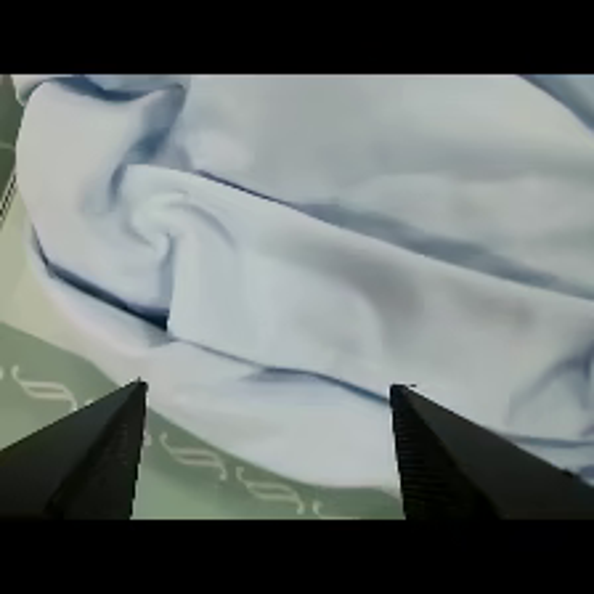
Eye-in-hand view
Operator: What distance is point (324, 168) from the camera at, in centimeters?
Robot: Estimated at 25.4 cm.
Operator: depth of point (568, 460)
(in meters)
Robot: The depth is 0.253 m.
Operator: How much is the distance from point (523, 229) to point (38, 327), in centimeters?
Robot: It's about 20.0 cm.
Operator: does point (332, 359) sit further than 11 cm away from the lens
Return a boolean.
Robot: true
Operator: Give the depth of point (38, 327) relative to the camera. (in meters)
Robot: The camera is 0.265 m from point (38, 327).
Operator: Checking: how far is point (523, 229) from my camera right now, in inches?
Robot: It's 9.8 in away.
